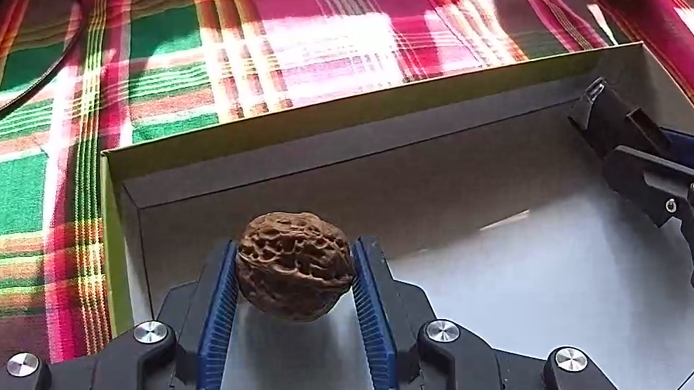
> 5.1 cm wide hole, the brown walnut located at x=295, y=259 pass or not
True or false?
true
